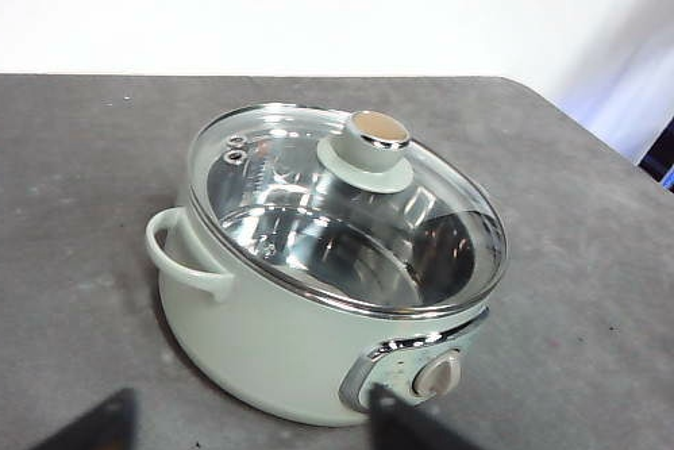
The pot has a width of 8.3 inches.
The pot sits 21.2 inches from the camera.
